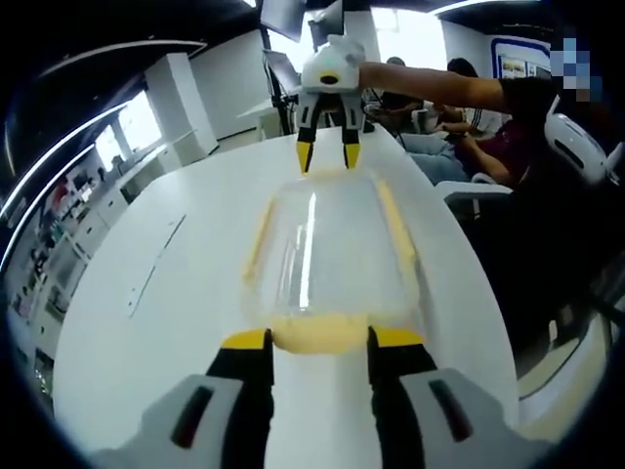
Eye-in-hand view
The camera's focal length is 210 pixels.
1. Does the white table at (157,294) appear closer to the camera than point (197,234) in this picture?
yep
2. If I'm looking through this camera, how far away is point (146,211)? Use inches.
22.0
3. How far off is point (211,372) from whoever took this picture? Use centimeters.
6.1
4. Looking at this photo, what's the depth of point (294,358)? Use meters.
0.182
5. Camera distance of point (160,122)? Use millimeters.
2942
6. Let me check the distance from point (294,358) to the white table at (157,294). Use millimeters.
274
